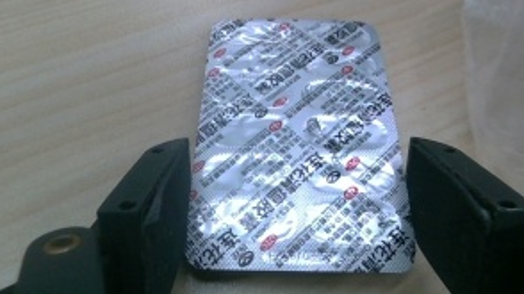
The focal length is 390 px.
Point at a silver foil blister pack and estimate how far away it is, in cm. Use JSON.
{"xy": [300, 198], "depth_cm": 9.2}
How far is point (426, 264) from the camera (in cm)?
9.6
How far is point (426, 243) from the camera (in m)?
0.086
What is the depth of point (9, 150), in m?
0.115
